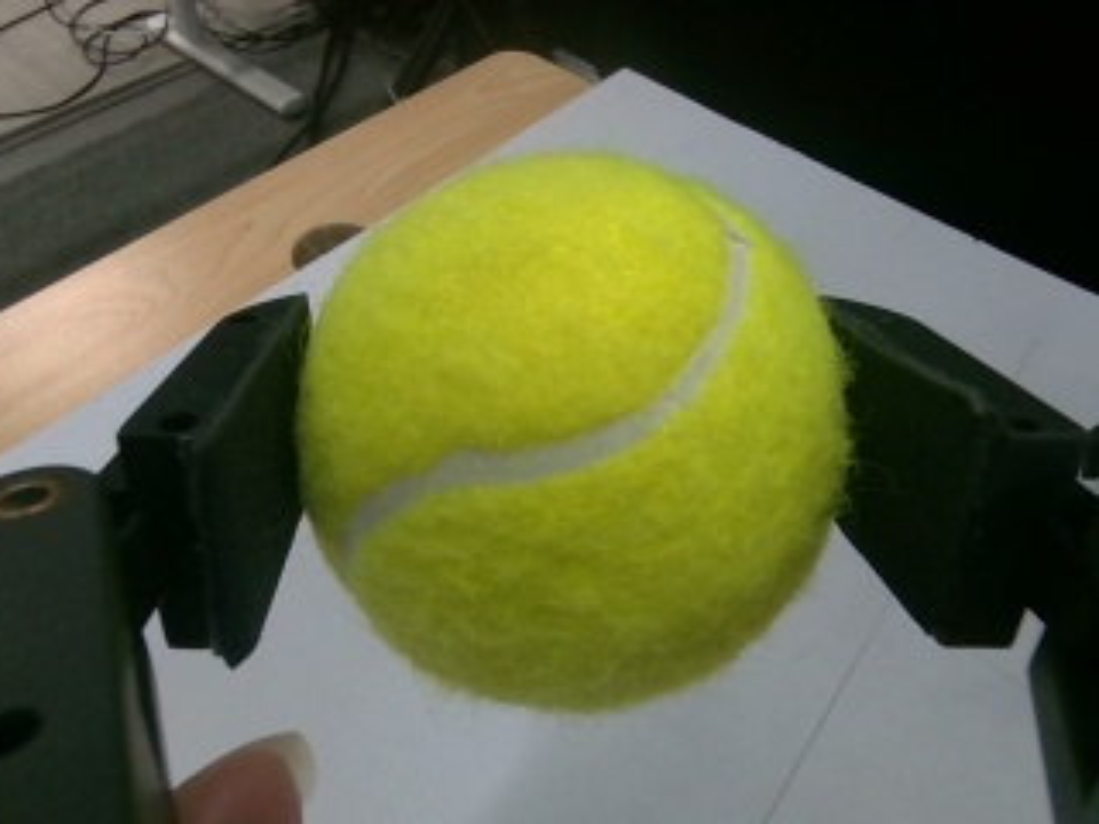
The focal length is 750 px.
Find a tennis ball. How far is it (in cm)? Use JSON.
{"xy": [575, 448], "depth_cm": 7.5}
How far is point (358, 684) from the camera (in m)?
0.250
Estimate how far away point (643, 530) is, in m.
0.076
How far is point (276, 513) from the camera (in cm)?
9.4
